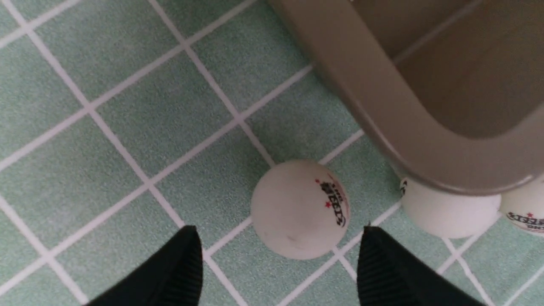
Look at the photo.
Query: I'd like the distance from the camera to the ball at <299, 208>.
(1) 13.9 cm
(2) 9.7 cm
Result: 1
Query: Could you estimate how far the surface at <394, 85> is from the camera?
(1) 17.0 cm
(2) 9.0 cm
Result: 2
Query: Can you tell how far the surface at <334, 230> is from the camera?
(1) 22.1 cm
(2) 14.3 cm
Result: 2
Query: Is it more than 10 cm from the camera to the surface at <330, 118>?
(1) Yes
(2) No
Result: 1
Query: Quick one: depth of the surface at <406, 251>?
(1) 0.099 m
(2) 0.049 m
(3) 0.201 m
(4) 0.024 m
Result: 1
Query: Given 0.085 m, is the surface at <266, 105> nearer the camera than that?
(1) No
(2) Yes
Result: 1
